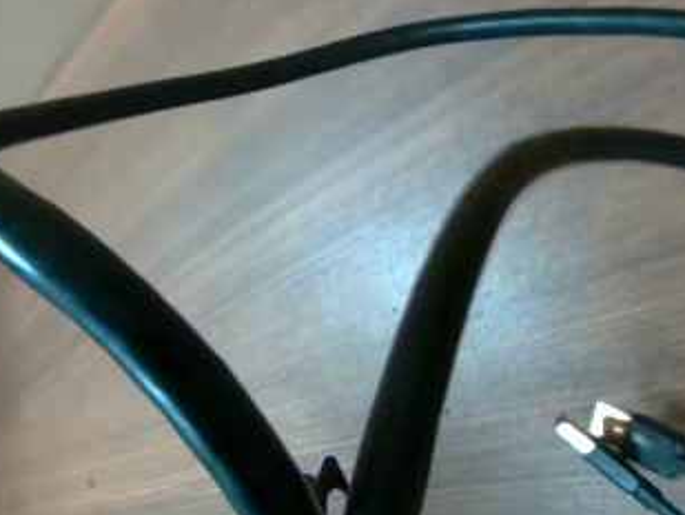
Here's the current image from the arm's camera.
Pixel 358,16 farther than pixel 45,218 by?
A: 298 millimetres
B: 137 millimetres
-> A: 298 millimetres
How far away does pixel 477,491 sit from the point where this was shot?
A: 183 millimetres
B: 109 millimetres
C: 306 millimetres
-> C: 306 millimetres
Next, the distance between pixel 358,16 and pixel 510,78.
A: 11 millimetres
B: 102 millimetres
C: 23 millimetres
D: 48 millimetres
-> B: 102 millimetres
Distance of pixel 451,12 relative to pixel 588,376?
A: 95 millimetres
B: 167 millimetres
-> B: 167 millimetres
